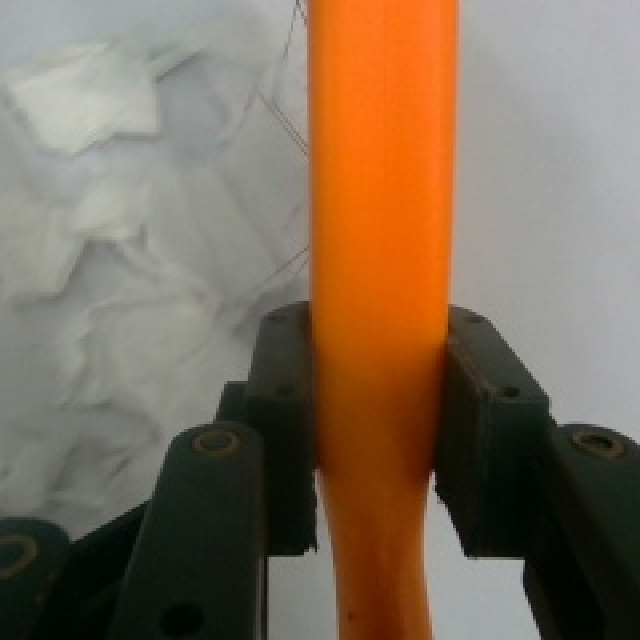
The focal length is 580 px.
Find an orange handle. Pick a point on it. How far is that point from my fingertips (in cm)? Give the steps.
Where the fingertips would meet: pixel (365, 353), depth ≈ 11.2 cm
Orange handle: pixel (380, 41), depth ≈ 8.0 cm
Forward = object depth − fingertip depth = 8.0 − 11.2 = -3.2 cm
Right of the fingertips ≈ 0.0 cm
Down from the fingertips ≈ -4.5 cm
Distance = √(forward² + right² + down²) = √((-3.2)² + 0.0² + (-4.5)²) = 5.5 cm
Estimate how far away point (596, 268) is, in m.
0.21
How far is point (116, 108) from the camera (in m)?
0.19
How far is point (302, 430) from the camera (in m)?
0.08
